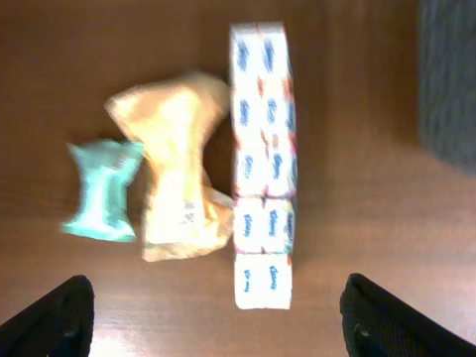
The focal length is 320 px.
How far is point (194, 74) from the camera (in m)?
0.397
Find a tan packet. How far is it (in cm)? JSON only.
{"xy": [178, 169], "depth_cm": 37.3}
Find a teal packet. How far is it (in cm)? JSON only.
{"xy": [105, 188], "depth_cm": 37.1}
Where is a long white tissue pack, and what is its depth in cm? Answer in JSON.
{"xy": [261, 164], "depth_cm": 32.3}
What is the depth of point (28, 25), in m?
0.438
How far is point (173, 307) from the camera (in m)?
0.403
